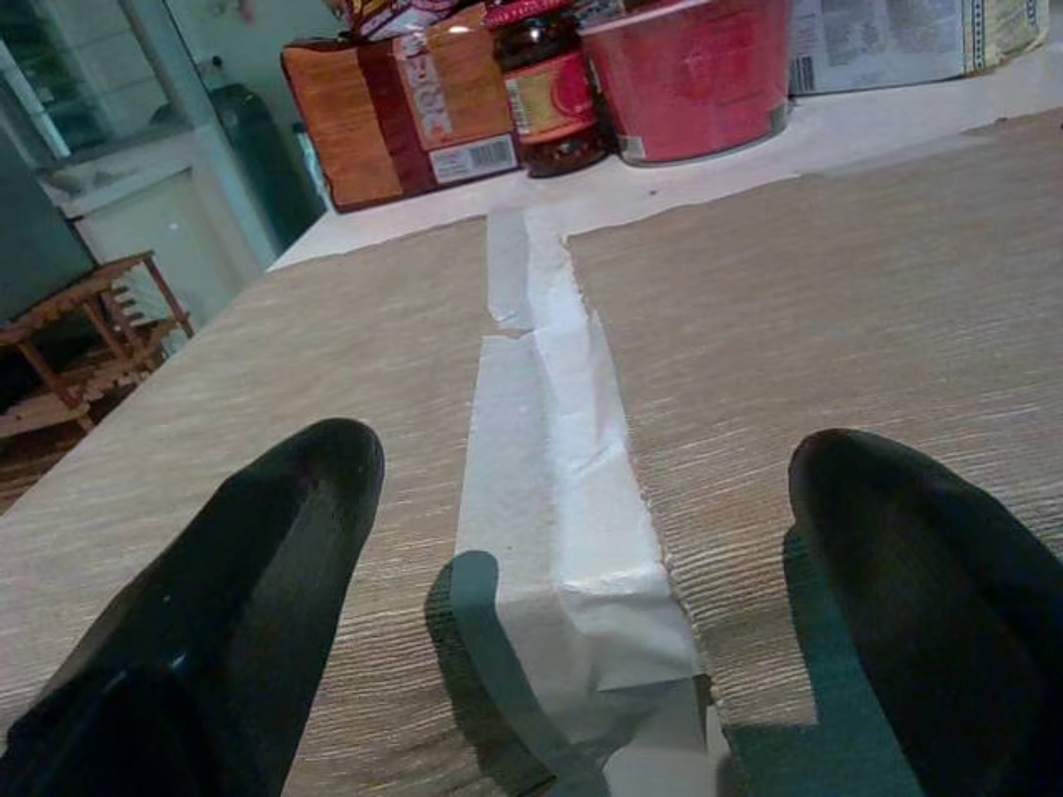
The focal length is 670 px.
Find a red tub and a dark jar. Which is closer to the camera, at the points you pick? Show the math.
Red tub: pixel (688, 70), depth ≈ 36.8 cm
Dark jar: pixel (537, 40), depth ≈ 42.2 cm
Compare the depths: 36.8 < 42.2
Closer: red tub
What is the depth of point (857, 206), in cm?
26.3
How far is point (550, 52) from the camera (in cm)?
42.4
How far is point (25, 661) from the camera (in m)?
0.156
